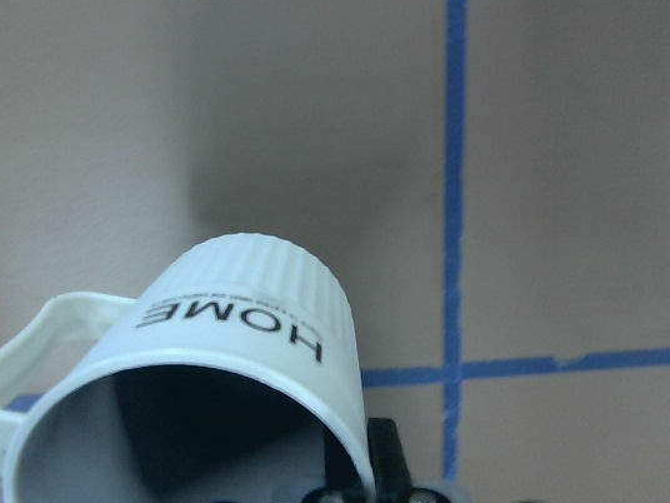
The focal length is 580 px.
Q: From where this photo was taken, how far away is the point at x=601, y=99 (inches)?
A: Roughly 11.2 inches from the viewpoint.
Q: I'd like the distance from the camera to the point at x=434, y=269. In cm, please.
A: Estimated at 29.7 centimetres.
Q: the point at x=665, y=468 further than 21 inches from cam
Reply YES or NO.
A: NO
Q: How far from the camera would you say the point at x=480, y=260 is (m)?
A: Roughly 0.298 metres from the viewpoint.
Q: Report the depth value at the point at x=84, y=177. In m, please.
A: The depth is 0.278 metres.
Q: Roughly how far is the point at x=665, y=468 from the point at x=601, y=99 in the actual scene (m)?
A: Straight line: 0.206 metres.
